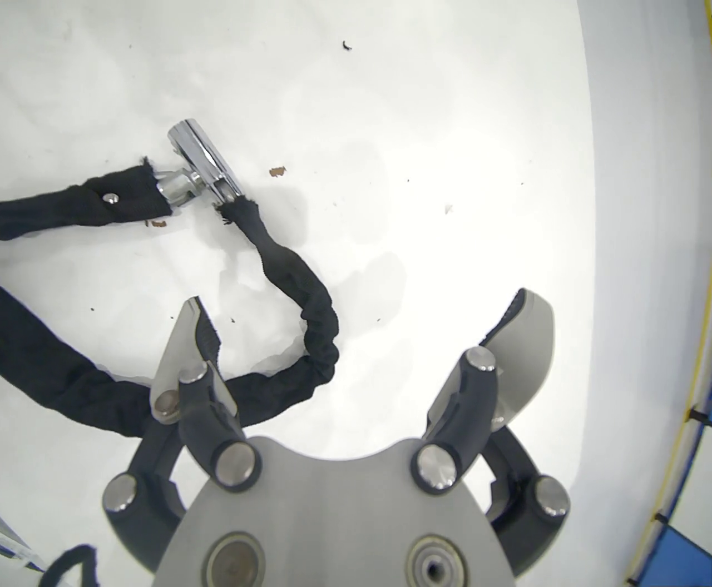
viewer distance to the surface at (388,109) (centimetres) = 19
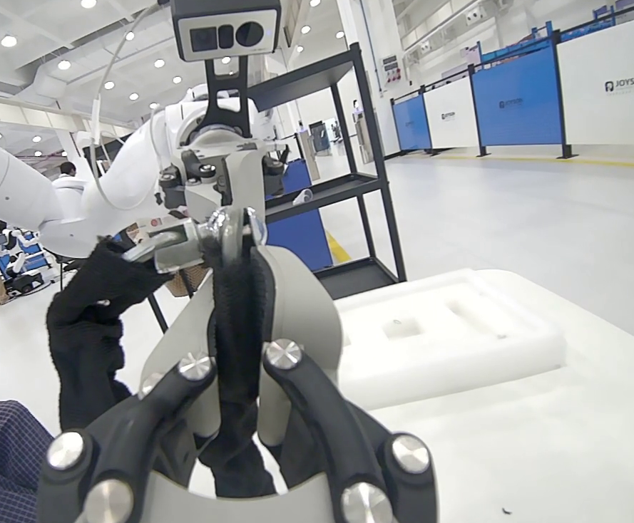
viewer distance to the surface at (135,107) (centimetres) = 582
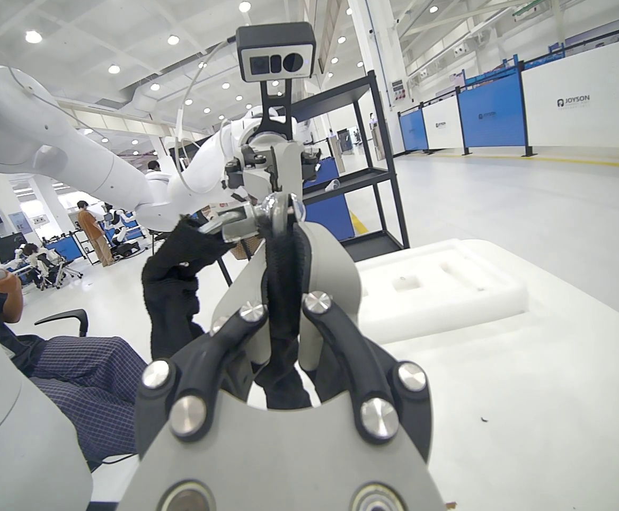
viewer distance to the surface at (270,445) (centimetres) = 6
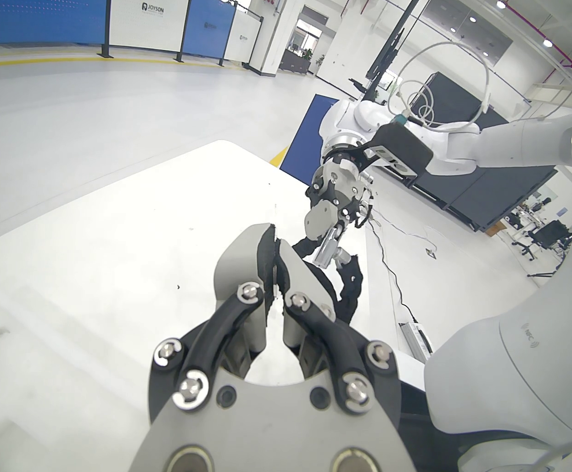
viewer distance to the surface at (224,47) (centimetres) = 437
